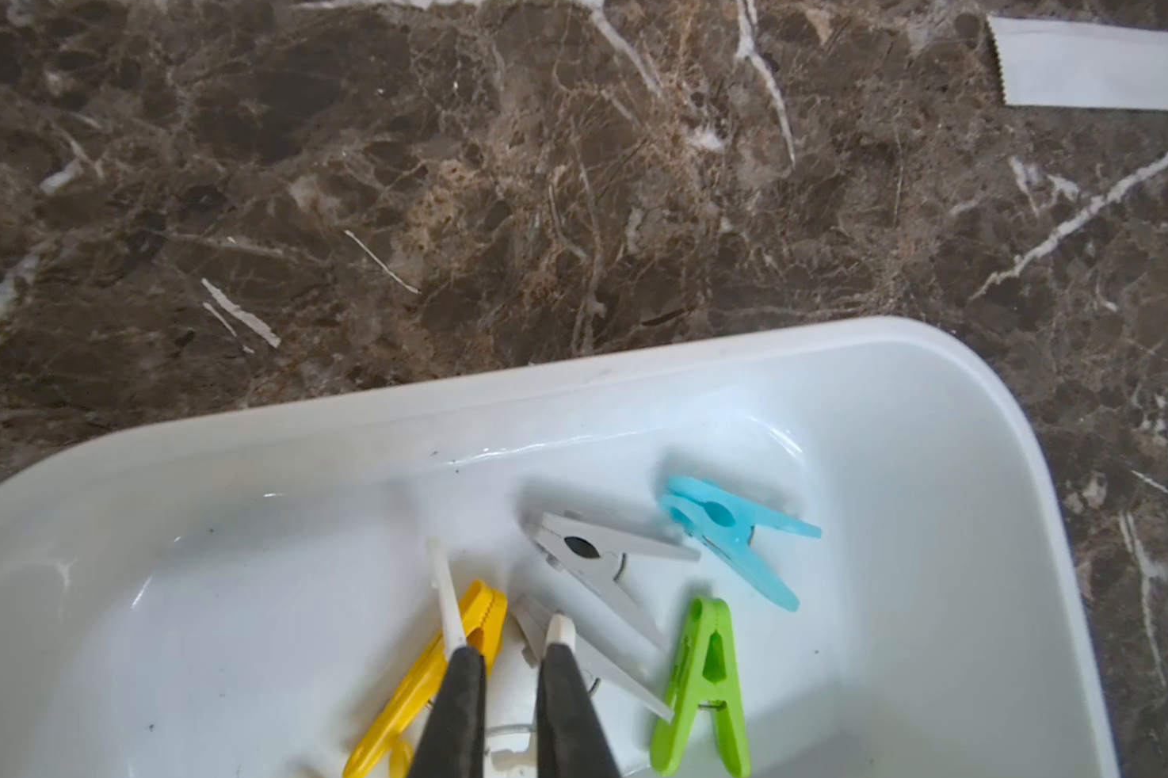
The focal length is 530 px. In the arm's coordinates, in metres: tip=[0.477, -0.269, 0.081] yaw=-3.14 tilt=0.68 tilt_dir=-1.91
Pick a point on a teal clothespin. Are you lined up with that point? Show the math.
Teal clothespin: at (719, 517)
Going straight down, the gripper lands at: (460, 609)
Gap right in the image ≈ 0.084 m
Gap up in the image ≈ 0.020 m
Image right, in the arm's axes = (cos(yaw), sin(yaw)) = (cos(-3.14), sin(-3.14)) = (-1.000, -0.002)
Image up, in the arm's axes = (-sin(yaw), cos(yaw)) = (0.002, -1.000)
Move = gap right × image right + gap up × image up = 0.084 × (-1.000, -0.002) + 0.020 × (0.002, -1.000) = (-0.084, -0.020) m
Goal = tip + move = (0.477, -0.269) + (-0.084, -0.020) = (0.393, -0.289) m
Distance to move = √((-0.084)² + (-0.020)²) = 0.086 m
Lined up (within 0.02 m)? 0.086 ≥ 0.02, so no
